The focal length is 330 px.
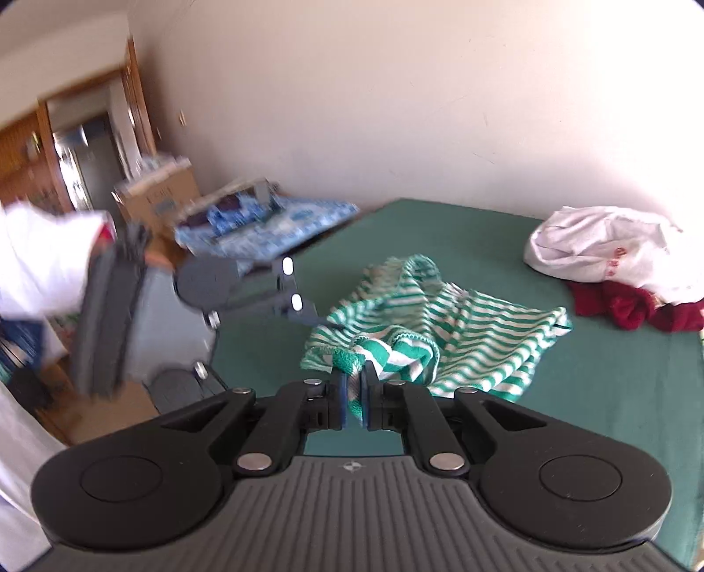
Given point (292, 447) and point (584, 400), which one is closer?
point (292, 447)

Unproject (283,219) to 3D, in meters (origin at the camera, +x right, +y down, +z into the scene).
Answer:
(-0.213, -0.209, 0.942)

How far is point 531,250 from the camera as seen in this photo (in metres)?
0.476

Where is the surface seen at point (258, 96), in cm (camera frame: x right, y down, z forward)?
(-36.1, -72.7, 103.9)

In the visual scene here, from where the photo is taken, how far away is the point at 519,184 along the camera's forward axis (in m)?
0.666

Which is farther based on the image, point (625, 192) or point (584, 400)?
point (625, 192)

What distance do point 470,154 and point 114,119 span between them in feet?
11.733

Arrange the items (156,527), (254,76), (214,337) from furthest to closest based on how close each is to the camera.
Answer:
(254,76) → (214,337) → (156,527)

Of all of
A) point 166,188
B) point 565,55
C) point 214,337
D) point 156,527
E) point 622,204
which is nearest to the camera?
point 156,527

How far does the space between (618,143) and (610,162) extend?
4.7 centimetres

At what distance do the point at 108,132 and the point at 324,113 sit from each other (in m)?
3.267

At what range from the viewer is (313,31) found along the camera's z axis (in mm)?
751

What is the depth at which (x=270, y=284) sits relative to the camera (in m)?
0.225

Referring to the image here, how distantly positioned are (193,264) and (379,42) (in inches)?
31.40

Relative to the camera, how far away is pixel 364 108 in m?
0.817

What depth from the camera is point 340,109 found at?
2.849ft

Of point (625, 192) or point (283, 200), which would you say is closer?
point (625, 192)

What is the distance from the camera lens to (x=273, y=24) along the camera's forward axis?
807mm

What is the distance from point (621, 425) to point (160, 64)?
2.396 m

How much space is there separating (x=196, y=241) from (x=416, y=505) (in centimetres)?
101.8

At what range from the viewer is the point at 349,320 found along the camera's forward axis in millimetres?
396

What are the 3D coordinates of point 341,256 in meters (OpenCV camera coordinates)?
(-0.026, -0.064, 0.639)

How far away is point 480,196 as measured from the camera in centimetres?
75.0
